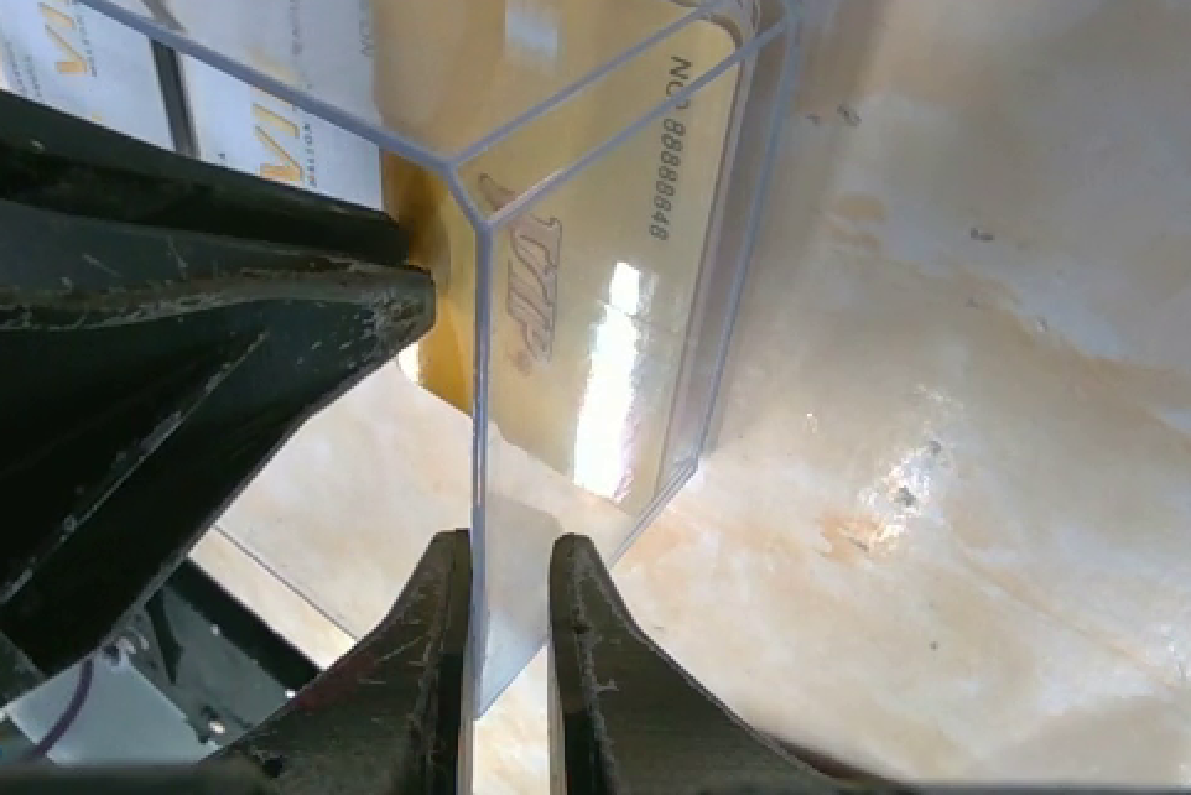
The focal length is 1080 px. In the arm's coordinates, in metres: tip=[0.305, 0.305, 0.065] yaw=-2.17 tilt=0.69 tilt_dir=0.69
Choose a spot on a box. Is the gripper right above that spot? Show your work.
Box: pixel (340, 8)
Going straight down, the gripper lands at: (656, 429)
Offset right in the picture ≈ -0.062 m
Offset up in the picture ≈ 0.053 m
Picture right, in the arm's axes = (cos(yaw), sin(yaw)) = (cos(-2.17), sin(-2.17)) = (-0.564, -0.826)
Picture up, in the arm's axes = (-sin(yaw), cos(yaw)) = (0.826, -0.564)
Move = offset right * picture right + offset up * picture up = -0.062 * (-0.564, -0.826) + 0.053 * (0.826, -0.564) = (0.079, 0.021) m
New position = tip + move = (0.305, 0.305) + (0.079, 0.021) = (0.384, 0.326) m
Distance to move = sqrt(0.079^2 + 0.021^2) = 0.082 m
Lined up (within 0.02 m)? 0.082 >= 0.02, so no
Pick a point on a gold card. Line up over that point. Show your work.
Gold card: pixel (506, 16)
Going straight down, the gripper lands at: (656, 429)
Offset right in the picture ≈ -0.026 m
Offset up in the picture ≈ 0.061 m
Picture right, in the arm's axes = (cos(yaw), sin(yaw)) = (cos(-2.17), sin(-2.17)) = (-0.564, -0.826)
Picture up, in the arm's axes = (-sin(yaw), cos(yaw)) = (0.826, -0.564)
Move = offset right * picture right + offset up * picture up = -0.026 * (-0.564, -0.826) + 0.061 * (0.826, -0.564) = (0.065, -0.013) m
New position = tip + move = (0.305, 0.305) + (0.065, -0.013) = (0.370, 0.292) m
Distance to move = sqrt(0.065^2 + (-0.013)^2) = 0.066 m
Lined up before the move (within 0.02 m)? 0.066 >= 0.02, so no
